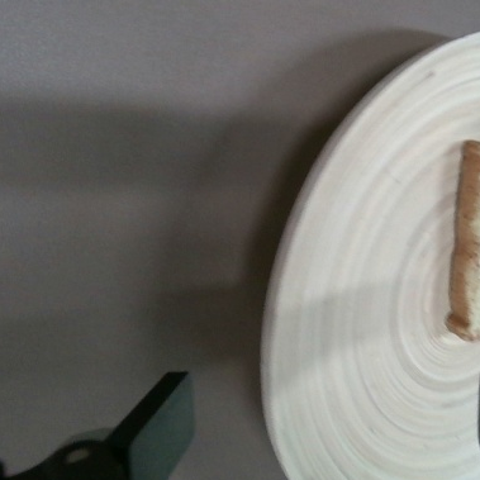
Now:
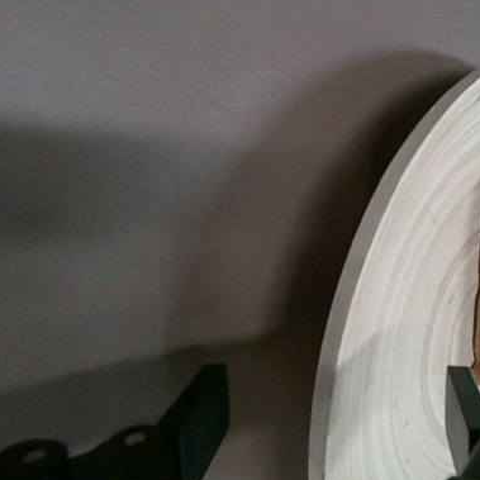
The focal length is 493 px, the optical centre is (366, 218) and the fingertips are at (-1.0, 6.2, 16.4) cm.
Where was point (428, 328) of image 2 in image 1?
[398, 277]
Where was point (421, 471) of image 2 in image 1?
[388, 398]
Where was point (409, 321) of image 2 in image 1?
[374, 269]
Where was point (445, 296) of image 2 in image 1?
[416, 250]
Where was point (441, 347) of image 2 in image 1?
[413, 295]
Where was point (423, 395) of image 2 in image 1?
[393, 336]
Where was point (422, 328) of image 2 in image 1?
[390, 276]
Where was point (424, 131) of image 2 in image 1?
[365, 103]
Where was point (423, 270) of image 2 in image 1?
[388, 225]
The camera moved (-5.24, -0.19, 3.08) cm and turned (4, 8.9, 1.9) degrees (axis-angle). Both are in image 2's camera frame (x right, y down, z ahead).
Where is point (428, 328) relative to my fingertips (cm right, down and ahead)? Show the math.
In image 1: (398, 277)
Lens distortion: small
Corrected for the turn = (398, 277) rotated by (-4, -8.9, -1.9) degrees = (324, 313)
Shift in x = 324 - 428 = -104 px
Pixels from centre = 324 - 366 = -42 px
Depth = (focal length * move right - pixels from centre * move ahead) / shift = (493 * (-5.24) - (-42) * 3.08) / (-104) = (-2583.32 - (-129.36)) / (-104) = -2453.96 / (-104) = 23.6 cm
Right of the camera = (x - centre x) * depth / focal length = (428 - 366) * 23.6 / 493 = 3.0 cm
Down from the camera = (y - centre y) * depth / focal length = (328 - 218) * 23.6 / 493 = 5.3 cm
From the fingertips = (right, down, depth) - fingertips = (3.0, 5.3, 23.6) - (-1.0, 6.2, 16.4) = (4.0, -0.9, 7.2) cm
Would the fingertips close on that exact spot? no
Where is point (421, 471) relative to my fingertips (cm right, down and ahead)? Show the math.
In image 1: (388, 398)
Lens distortion: small
Corrected for the turn = (388, 398) rotated by (-4, -8.9, -1.9) degrees = (317, 439)
Shift in x = 317 - 421 = -104 px
Pixels from centre = 317 - 366 = -49 px
Depth = (focal length * move right - pixels from centre * move ahead) / shift = (493 * (-5.24) - (-49) * 3.08) / (-104) = (-2583.32 - (-150.92)) / (-104) = -2432.4 / (-104) = 23.4 cm
Right of the camera ~ 2.6 cm
Down from the camera ~ 12.2 cm
From the fingertips = (right, down, depth) - fingertips = (2.6, 12.2, 23.4) - (-1.0, 6.2, 16.4) = (3.6, 6.0, 7.0) cm
Would the fingertips close on that exact spot? no
